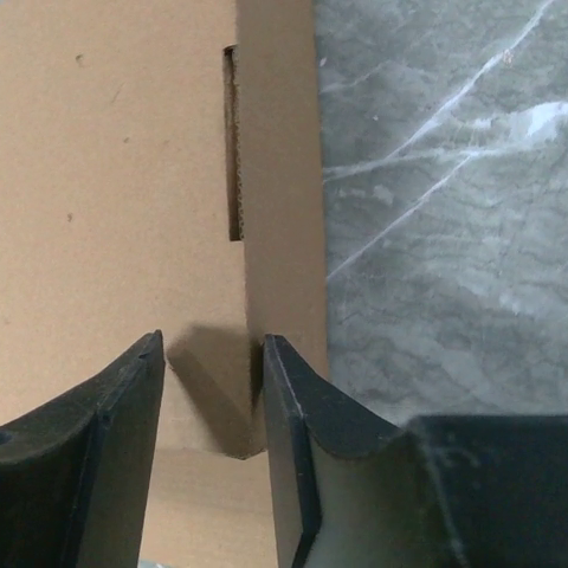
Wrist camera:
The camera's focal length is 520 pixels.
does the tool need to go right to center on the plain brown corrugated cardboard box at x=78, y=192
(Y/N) N
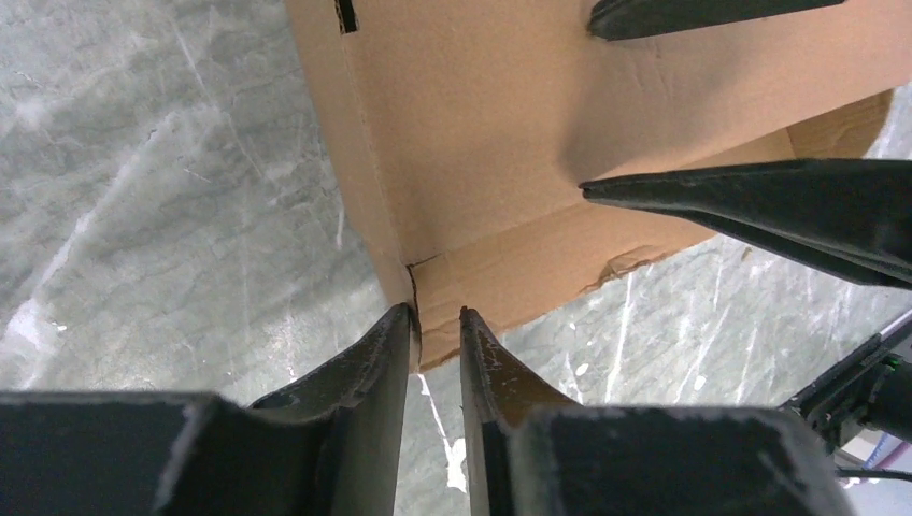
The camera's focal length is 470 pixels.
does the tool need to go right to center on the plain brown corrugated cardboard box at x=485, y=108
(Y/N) Y
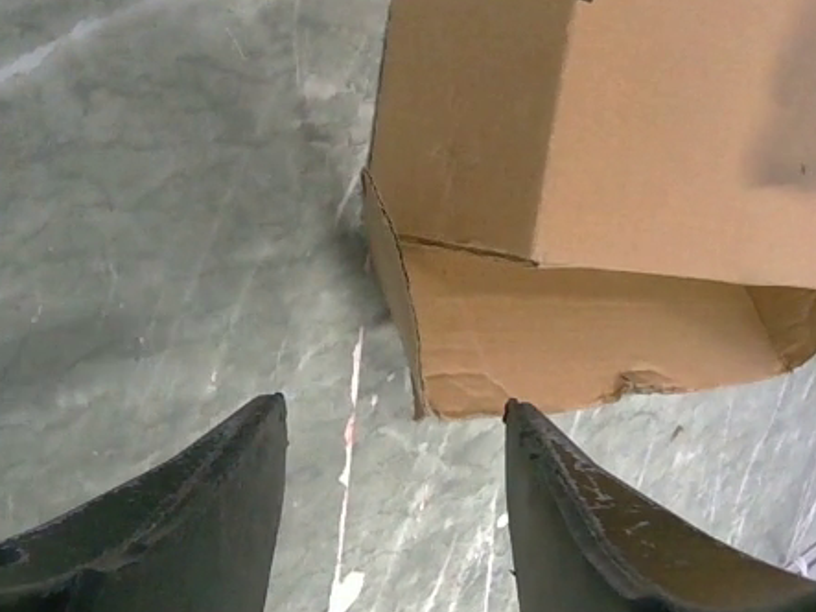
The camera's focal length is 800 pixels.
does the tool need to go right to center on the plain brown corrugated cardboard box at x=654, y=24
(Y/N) Y
